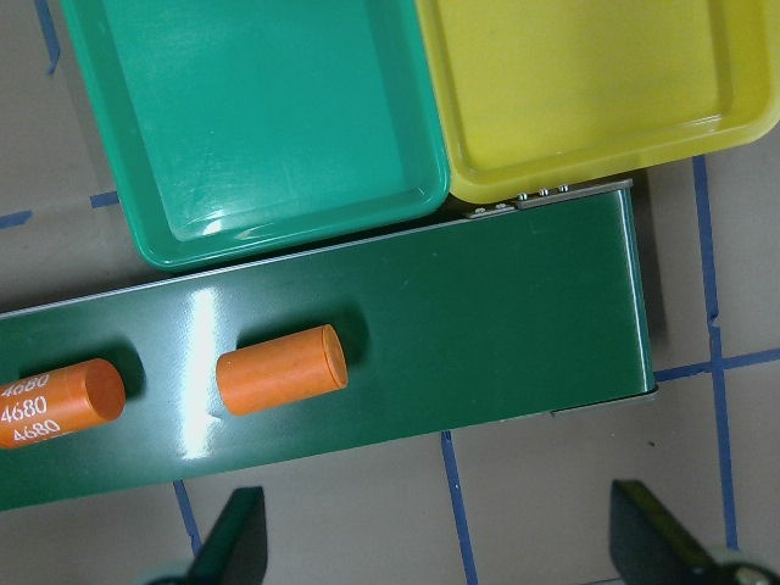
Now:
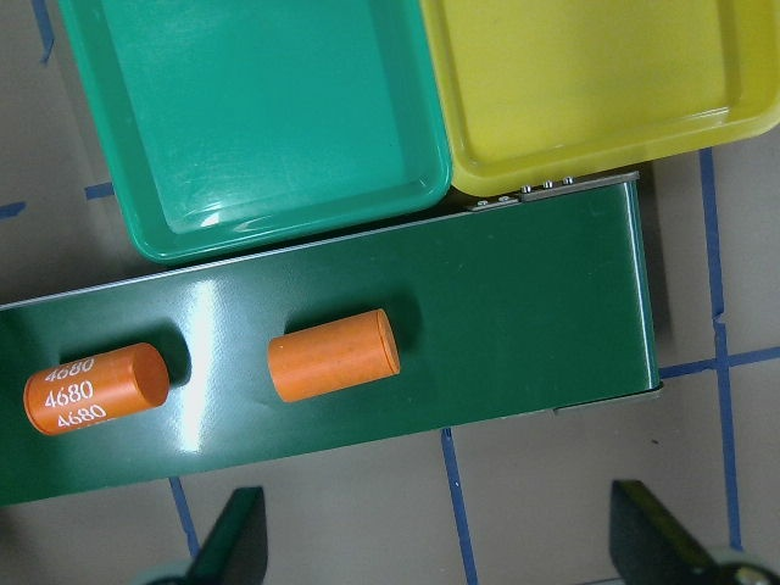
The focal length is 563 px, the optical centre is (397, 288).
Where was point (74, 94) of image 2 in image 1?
[80, 105]
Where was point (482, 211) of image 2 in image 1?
[473, 220]
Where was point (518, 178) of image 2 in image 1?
[515, 185]
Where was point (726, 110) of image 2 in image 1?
[719, 118]
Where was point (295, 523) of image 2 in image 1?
[297, 525]
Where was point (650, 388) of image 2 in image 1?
[645, 391]
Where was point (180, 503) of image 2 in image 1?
[184, 506]
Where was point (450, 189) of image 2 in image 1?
[448, 197]
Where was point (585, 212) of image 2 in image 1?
[580, 219]
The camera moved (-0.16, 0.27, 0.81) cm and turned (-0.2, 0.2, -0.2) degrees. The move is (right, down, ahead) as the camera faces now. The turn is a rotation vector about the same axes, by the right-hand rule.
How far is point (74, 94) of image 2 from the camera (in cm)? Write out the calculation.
In image 1: (80, 105)
Lens distortion: small
With the camera's turn undone = (80, 105) rotated by (0.2, -0.2, 0.2) degrees = (78, 101)
Shift in y = 101 − 94 = 7 px, too small to triangulate
Estimated depth ≈ 43.8 cm
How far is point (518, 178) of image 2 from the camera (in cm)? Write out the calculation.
In image 1: (515, 185)
Lens distortion: small
With the camera's turn undone = (515, 185) rotated by (0.2, -0.2, 0.2) degrees = (513, 183)
Shift in x = 513 − 518 = -5 px, too small to triangulate
Estimated depth ≈ 41.7 cm
